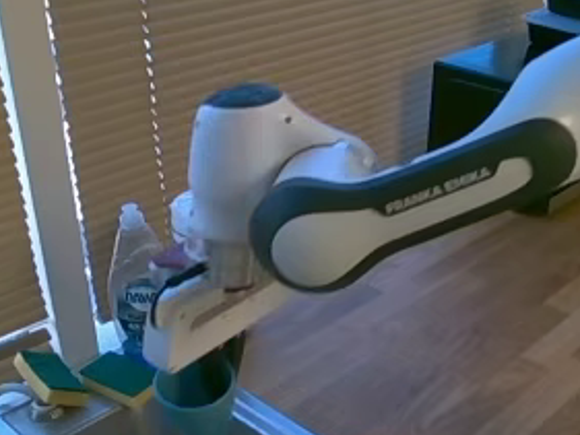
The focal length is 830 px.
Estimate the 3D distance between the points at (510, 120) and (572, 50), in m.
0.08
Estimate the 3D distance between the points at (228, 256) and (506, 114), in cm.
28.1
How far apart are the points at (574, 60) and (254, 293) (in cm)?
37.8
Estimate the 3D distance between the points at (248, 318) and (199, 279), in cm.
9.5
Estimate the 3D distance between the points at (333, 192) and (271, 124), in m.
0.11
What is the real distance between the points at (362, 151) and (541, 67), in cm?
16.8
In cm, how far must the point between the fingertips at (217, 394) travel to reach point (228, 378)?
3.2
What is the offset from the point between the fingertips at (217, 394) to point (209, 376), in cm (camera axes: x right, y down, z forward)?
-0.7, -2.3, -2.4
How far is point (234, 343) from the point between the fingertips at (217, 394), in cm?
7.6
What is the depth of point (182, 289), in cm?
77.7
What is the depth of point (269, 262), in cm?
68.1
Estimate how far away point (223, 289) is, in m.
0.81
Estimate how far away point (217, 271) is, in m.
0.79
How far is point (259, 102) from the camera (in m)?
0.72
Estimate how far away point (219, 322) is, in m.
0.82
